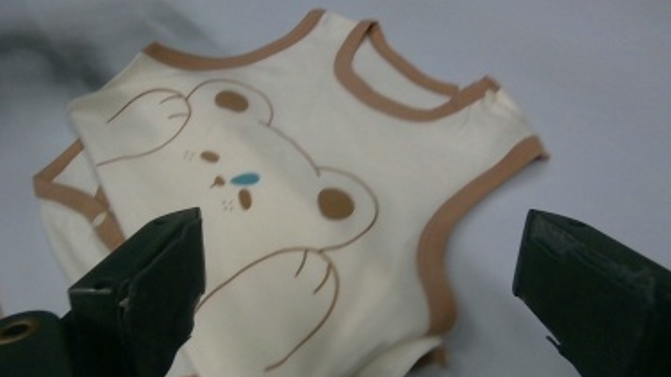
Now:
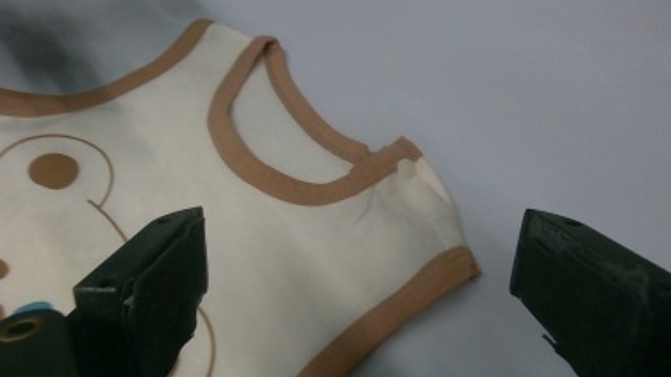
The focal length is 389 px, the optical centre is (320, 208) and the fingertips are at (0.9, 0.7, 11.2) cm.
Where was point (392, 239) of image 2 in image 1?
[486, 137]
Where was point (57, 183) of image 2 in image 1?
[236, 108]
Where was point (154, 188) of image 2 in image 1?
[305, 114]
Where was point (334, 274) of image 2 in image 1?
[449, 158]
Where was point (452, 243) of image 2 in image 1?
[527, 136]
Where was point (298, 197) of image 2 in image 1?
[414, 117]
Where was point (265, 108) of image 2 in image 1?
[376, 65]
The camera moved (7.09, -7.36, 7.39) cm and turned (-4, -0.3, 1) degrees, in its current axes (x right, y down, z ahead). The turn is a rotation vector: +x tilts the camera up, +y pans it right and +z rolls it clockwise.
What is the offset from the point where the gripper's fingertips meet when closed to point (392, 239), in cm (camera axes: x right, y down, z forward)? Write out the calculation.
Match in image 1: (486, 137)
Lens distortion: small
With the camera's turn undone = (486, 137) rotated by (4, 0.3, -1) degrees = (490, 105)
Parallax in y = 105 − 239 = -134 px
Pixels from centre = 105 − 208 = -103 px
Depth = (focal length × move down − pixels from centre × move ahead) / parallax = (389 × (-7.36) − (-103) × 7.39) / (-134) = (-2863.04 − (-761.17)) / (-134) = -2101.87 / (-134) = 15.7 cm
Right of the camera = (x − centre x) × depth / focal length = (392 − 320) × 15.7 / 389 = 2.9 cm
Down from the camera = (y − centre y) × depth / focal length = (239 − 208) × 15.7 / 389 = 1.3 cm
From the fingertips = (right, down, depth) − fingertips = (2.9, 1.3, 15.7) − (0.9, 0.7, 11.2) = (2.0, 0.6, 4.5) cm
Between the fingers? no
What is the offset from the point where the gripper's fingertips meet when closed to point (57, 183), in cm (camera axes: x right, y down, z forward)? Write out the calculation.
Match in image 1: (236, 108)
Lens distortion: small
With the camera's turn undone = (236, 108) rotated by (4, 0.3, -1) degrees = (234, 80)
Parallax in x = 234 − 57 = 177 px
Pixels from centre = 234 − 320 = -86 px
Depth = (focal length × move right − pixels from centre × move ahead) / parallax = (389 × 7.09 − (-86) × 7.39) / 177 = (2758.01 − (-635.54)) / 177 = 3393.55 / 177 = 19.2 cm
Right of the camera = (x − centre x) × depth / focal length = (57 − 320) × 19.2 / 389 = -13.0 cm
Down from the camera = (y − centre y) × depth / focal length = (183 − 208) × 19.2 / 389 = -1.2 cm
From the fingertips = (right, down, depth) − fingertips = (-13.0, -1.2, 19.2) − (0.9, 0.7, 11.2) = (-13.9, -1.9, 8.0) cm
Between the fingers? no
